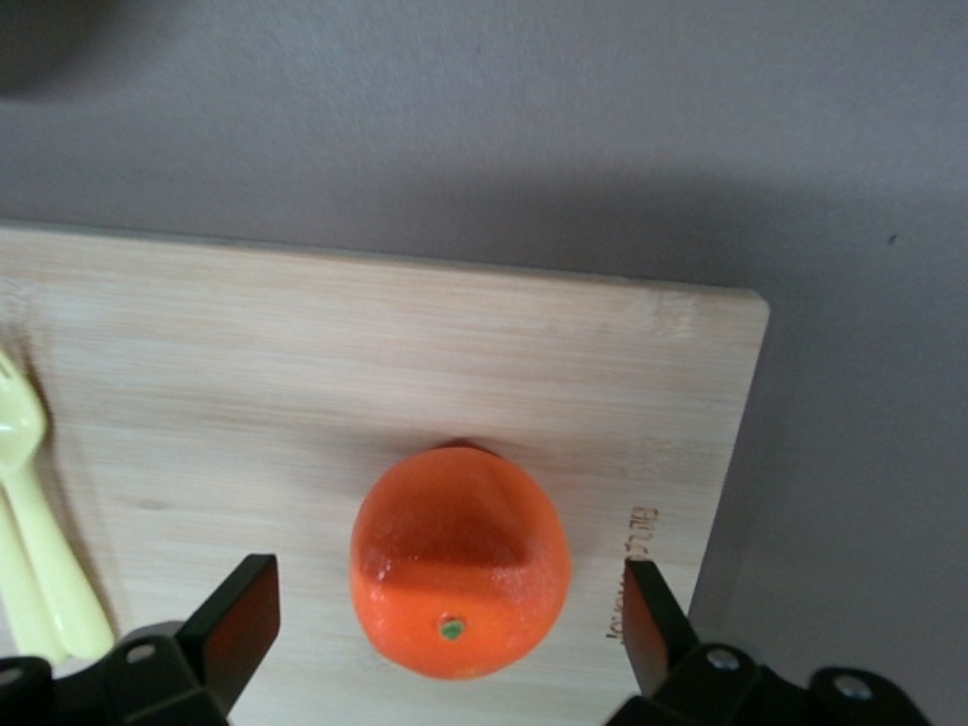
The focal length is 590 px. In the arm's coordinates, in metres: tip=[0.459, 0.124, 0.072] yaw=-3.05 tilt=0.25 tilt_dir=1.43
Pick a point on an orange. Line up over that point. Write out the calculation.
Orange: pixel (459, 548)
Spot straight below the gripper: (455, 569)
Gap right in the picture ≈ 0.002 m
Gap up in the picture ≈ 0.006 m
Picture right, in the arm's axes = (cos(yaw), sin(yaw)) = (cos(-3.05), sin(-3.05)) = (-0.996, -0.091)
Picture up, in the arm's axes = (-sin(yaw), cos(yaw)) = (0.091, -0.996)
Move = gap right * picture right + gap up * picture up = 0.002 * (-0.996, -0.091) + 0.006 * (0.091, -0.996) = (-0.001, -0.006) m
Target = tip + move = (0.459, 0.124) + (-0.001, -0.006) = (0.458, 0.118) m
Length of the move = sqrt((-0.001)^2 + (-0.006)^2) = 0.006 m
Lined up before the move (within 0.02 m)? 0.006 < 0.02, so yes
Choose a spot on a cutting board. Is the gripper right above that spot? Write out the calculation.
Cutting board: pixel (233, 389)
Spot straight below the gripper: (455, 569)
Gap right in the picture ≈ -0.086 m
Gap up in the picture ≈ 0.037 m
Picture right, in the arm's axes = (cos(yaw), sin(yaw)) = (cos(-3.05), sin(-3.05)) = (-0.996, -0.091)
Picture up, in the arm's axes = (-sin(yaw), cos(yaw)) = (0.091, -0.996)
Move = gap right * picture right + gap up * picture up = -0.086 * (-0.996, -0.091) + 0.037 * (0.091, -0.996) = (0.089, -0.029) m
Target = tip + move = (0.459, 0.124) + (0.089, -0.029) = (0.548, 0.095) m
Length of the move = sqrt(0.089^2 + (-0.029)^2) = 0.094 m
Lined up (within 0.02 m)? 0.094 >= 0.02, so no
